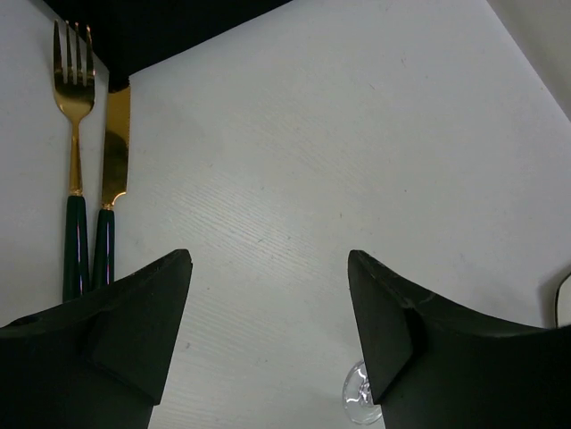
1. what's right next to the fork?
A knife with a dark handle is lying next to the fork.
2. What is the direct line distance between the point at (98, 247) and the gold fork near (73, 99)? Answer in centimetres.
9.8
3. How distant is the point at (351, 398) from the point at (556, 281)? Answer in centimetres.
46.6
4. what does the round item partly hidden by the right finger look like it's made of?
It looks like clear glass or clear plastic.
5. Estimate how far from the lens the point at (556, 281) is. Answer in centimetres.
58.3
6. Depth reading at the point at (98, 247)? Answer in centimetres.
22.9
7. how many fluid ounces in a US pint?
16 fluid ounces
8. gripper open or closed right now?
Open
